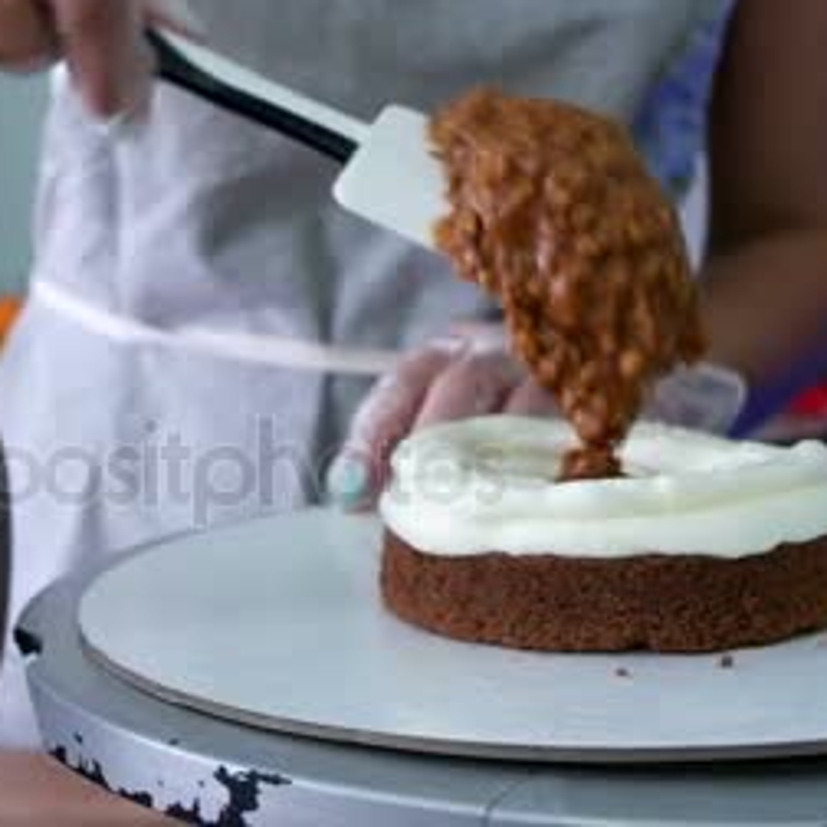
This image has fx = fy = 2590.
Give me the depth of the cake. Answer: 96.5 cm
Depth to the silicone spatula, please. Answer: 102.4 cm
